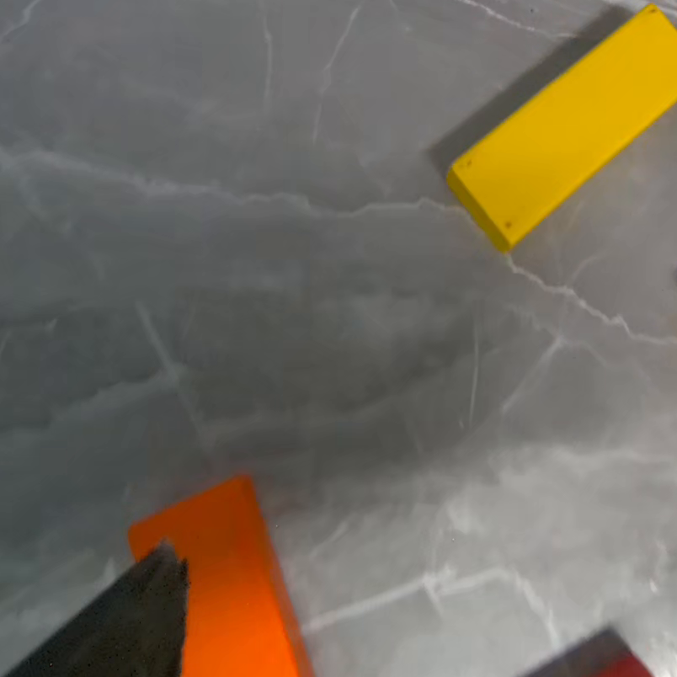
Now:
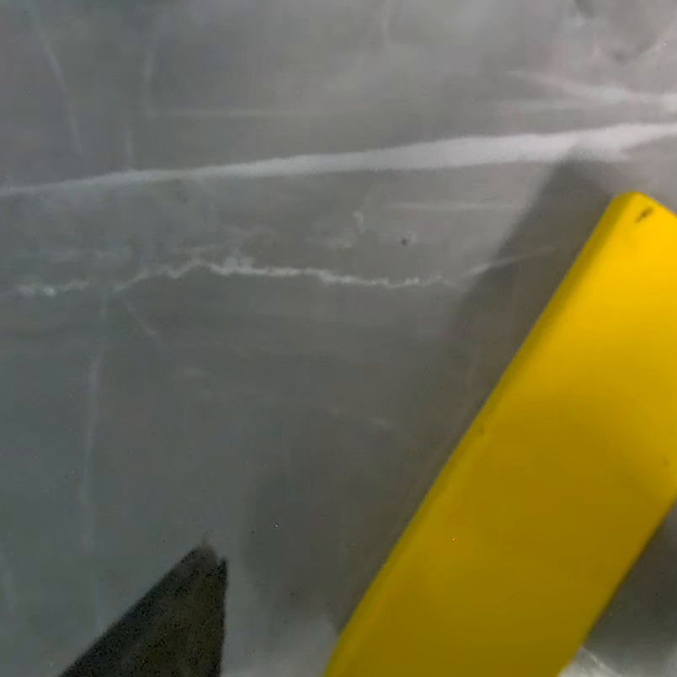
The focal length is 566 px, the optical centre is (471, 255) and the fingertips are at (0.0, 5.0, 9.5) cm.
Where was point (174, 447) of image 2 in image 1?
[386, 60]
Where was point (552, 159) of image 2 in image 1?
[609, 2]
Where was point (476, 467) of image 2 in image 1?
[554, 89]
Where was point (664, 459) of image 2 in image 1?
[641, 109]
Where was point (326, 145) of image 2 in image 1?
out of view
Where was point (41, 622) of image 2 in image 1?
[280, 122]
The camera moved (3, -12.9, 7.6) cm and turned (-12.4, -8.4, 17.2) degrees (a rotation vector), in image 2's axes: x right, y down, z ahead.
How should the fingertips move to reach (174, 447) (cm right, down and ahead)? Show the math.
In image 1: (386, 60)
Lens distortion: small
Without the rotation = (386, 60) rotated by (12.4, 8.4, -17.2) degrees = (387, -58)
Parallax in y = -58 - 447 = -505 px
Pixels from centre = -58 - 255 = -313 px
Depth = (focal length * move down - pixels from centre * move ahead) / parallax = (566 * (-12.9) - (-313) * 7.6) / (-505) = (-7301.4 - (-2378.8)) / (-505) = -4922.6 / (-505) = 9.7 cm
Right of the camera ~ -5.1 cm
Down from the camera ~ 3.1 cm
Offset = (right, down, depth) - fingertips = (-5.1, 3.1, 9.7) - (0.0, 5.0, 9.5) = (-5.1, -1.9, 0.2) cm
Between the fingers? no
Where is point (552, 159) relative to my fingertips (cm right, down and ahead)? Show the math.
In image 1: (609, 2)
Lens distortion: small
Without the rotation = (609, 2) rotated by (12.4, 8.4, -17.2) degrees = (608, -228)
Parallax in y = -228 - 159 = -387 px
Pixels from centre = -228 - 255 = -483 px
Depth = (focal length * move down - pixels from centre * move ahead) / parallax = (566 * (-12.9) - (-483) * 7.6) / (-387) = (-7301.4 - (-3670.8)) / (-387) = -3630.6 / (-387) = 9.4 cm
Right of the camera = (x - centre x) * depth / focal length = (552 - 471) * 9.4 / 566 = 1.3 cm
Down from the camera = (y - centre y) * depth / focal length = (159 - 255) * 9.4 / 566 = -1.6 cm
Offset = (right, down, depth) - fingertips = (1.3, -1.6, 9.4) - (0.0, 5.0, 9.5) = (1.3, -6.6, -0.1) cm
Between the fingers? no
